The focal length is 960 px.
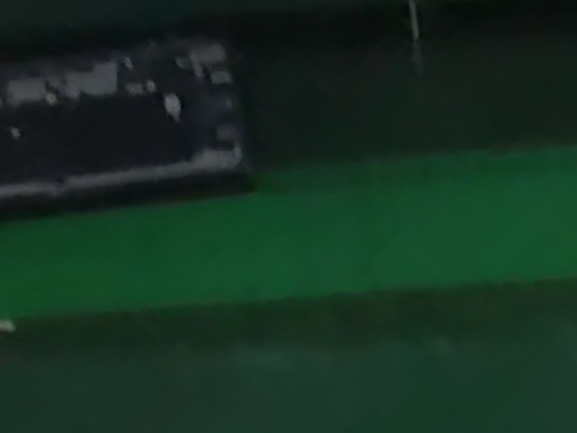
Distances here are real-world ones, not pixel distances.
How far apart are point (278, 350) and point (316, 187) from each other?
168mm

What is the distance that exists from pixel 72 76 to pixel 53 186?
0.465ft

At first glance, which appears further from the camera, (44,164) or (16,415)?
(44,164)

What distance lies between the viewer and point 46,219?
0.657m

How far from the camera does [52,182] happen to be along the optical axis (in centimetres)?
65.6

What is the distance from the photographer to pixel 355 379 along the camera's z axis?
0.550 meters

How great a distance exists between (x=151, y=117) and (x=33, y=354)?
0.232 metres

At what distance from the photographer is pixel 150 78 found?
2.439 ft

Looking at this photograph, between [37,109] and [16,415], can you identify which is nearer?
[16,415]

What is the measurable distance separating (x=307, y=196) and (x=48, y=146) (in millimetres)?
194

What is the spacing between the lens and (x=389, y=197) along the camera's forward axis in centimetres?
68.6

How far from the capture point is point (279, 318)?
554mm

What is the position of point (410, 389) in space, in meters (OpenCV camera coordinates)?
(0.072, 0.102, 0.554)

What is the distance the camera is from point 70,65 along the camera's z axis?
769 mm

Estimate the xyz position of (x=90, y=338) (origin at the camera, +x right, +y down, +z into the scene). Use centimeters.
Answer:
(-11.5, 7.1, 55.4)

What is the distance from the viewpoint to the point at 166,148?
69.6 cm

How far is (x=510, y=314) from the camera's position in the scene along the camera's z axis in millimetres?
566

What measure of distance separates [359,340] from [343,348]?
0.011 meters

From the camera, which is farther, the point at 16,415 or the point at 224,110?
the point at 224,110

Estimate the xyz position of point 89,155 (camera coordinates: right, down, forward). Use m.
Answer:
(-0.143, -0.043, 0.693)

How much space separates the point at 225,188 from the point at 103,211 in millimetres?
84
